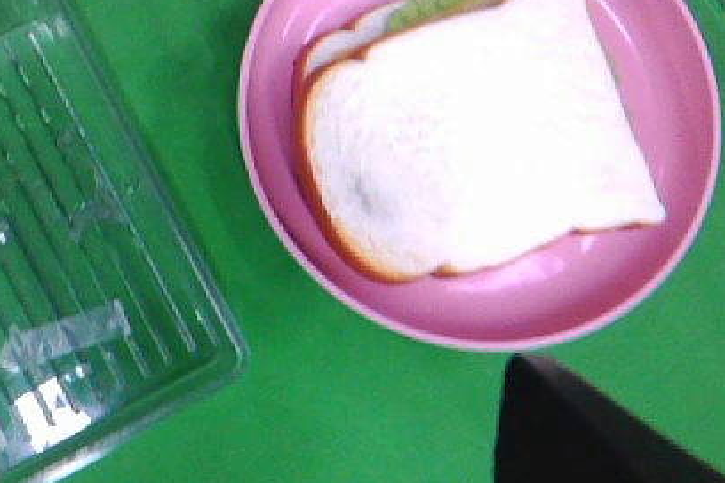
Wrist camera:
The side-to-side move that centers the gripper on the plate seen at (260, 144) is 0.012 metres to the right.
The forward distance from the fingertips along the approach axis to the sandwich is 0.238 metres.
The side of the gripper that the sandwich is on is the right.
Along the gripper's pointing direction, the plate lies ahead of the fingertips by 0.255 metres.
